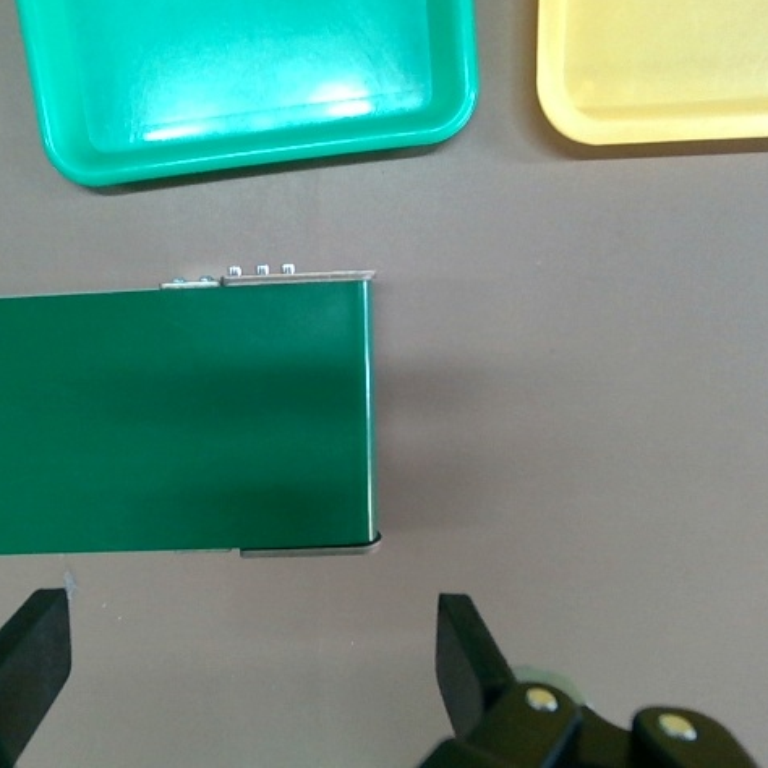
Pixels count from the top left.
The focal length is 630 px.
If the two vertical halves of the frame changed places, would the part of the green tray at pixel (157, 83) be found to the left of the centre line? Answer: no
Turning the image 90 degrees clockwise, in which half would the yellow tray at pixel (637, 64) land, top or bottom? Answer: bottom
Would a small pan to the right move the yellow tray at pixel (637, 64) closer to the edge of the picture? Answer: no
